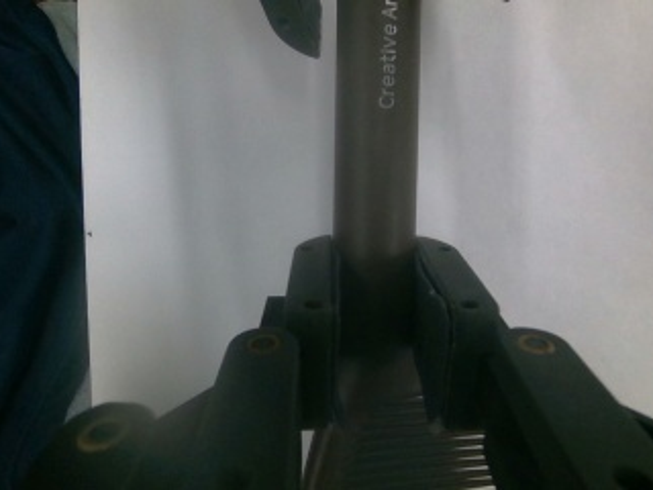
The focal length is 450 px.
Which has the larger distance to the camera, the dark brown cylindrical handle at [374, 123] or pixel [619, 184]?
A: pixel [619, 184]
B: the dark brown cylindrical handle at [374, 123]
A: pixel [619, 184]

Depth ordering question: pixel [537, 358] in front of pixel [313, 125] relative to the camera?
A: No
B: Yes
B: Yes

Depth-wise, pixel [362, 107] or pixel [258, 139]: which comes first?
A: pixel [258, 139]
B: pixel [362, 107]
B: pixel [362, 107]

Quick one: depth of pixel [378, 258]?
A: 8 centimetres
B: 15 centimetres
A: 8 centimetres

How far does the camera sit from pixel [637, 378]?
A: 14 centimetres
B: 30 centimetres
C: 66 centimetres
A: 14 centimetres

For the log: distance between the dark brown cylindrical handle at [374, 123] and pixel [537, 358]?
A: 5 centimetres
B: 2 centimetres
A: 5 centimetres

